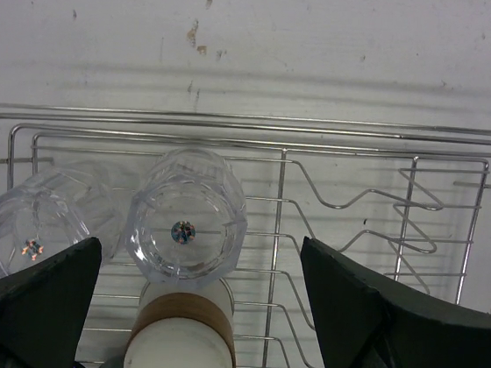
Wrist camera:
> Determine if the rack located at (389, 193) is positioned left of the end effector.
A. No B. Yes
A.
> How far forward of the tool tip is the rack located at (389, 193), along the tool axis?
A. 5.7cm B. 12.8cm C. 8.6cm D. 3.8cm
B.
